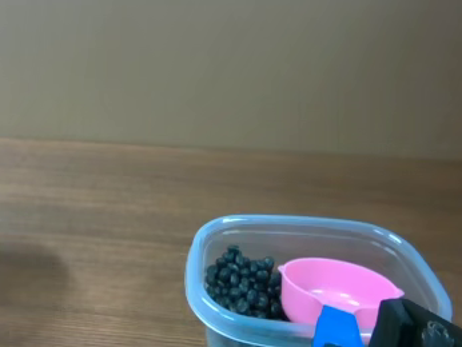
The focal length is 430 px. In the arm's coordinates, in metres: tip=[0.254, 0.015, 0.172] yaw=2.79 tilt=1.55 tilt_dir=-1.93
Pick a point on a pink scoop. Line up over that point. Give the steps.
Pink scoop: pixel (321, 280)
Going straight down, the gripper lands: below the image
Gap right in the image ≈ 0.110 m
Gap up in the image ≈ 0.179 m
Image right, in the arm's axes = (cos(yaw), sin(yaw)) = (cos(2.79), sin(2.79)) = (-0.939, 0.344)
Image up, in the arm's axes = (-sin(yaw), cos(yaw)) = (-0.344, -0.939)
Move = gap right × image right + gap up × image up = 0.110 × (-0.939, 0.344) + 0.179 × (-0.344, -0.939) = (-0.165, -0.130) m
Goal = tip + move = (0.254, 0.015) + (-0.165, -0.130) = (0.089, -0.115) m
Length of the move = √((-0.165)² + (-0.130)²) = 0.210 m
Lined up before moving (within 0.02 m)? 0.210 ≥ 0.02, so no
